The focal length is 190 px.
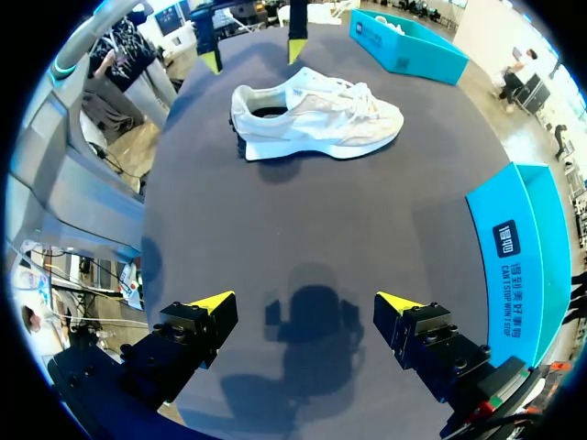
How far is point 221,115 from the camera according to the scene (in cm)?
35.3

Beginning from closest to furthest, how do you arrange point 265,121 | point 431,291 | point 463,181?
point 265,121, point 431,291, point 463,181

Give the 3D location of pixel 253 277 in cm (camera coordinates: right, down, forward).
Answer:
(-7.5, 7.3, 26.0)

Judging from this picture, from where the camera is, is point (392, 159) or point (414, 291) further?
point (392, 159)

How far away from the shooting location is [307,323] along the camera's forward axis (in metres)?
0.24

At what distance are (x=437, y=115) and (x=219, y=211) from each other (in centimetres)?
53.0

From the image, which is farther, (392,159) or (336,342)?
(392,159)

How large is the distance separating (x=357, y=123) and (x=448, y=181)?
8.33 inches

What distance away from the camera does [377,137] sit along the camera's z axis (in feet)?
0.90

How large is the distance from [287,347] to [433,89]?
2.358ft

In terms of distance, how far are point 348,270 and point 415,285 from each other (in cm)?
10.8

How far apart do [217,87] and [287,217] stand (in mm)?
444

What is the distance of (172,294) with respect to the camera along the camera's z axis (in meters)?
0.25

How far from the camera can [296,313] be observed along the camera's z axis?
245 millimetres

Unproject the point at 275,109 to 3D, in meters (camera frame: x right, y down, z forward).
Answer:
(-0.051, -0.193, 0.276)

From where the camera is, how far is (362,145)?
28.2 centimetres

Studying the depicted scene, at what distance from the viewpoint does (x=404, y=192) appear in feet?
0.94

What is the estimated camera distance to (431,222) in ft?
0.89

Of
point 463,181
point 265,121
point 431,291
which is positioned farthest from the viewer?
point 463,181

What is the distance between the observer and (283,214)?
284 mm

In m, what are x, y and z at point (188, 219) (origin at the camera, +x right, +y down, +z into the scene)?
(-0.203, -0.010, 0.288)

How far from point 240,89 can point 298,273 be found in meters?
0.28

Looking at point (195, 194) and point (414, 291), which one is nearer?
point (414, 291)
